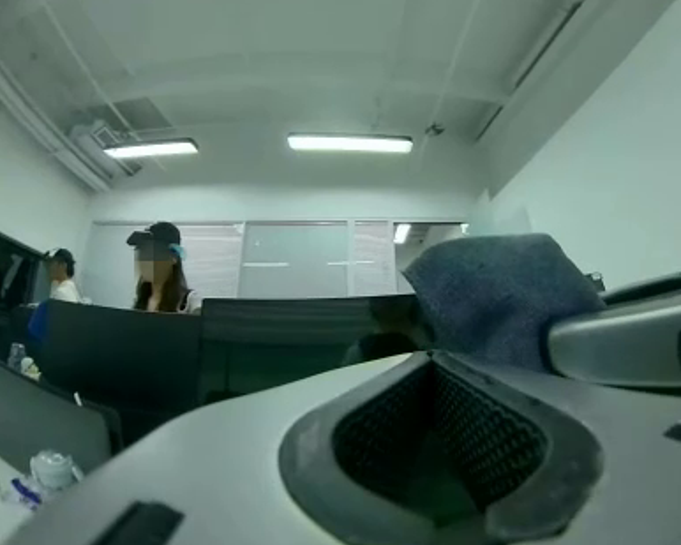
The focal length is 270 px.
which of the point at 607,334 and the cloth at pixel 498,291 does the camera see from farther away
Answer: The cloth at pixel 498,291
Distance from the cloth at pixel 498,291 to the point at 207,274? A rough figure will do. Don't use digits.
Answer: Three hundred thirty-six centimetres
Give me the depth of the point at 205,325. A rough figure will do. Don't use digits.
Answer: Thirty-two centimetres
Which one's further back, the point at 224,186 or the point at 383,90?
Answer: The point at 224,186
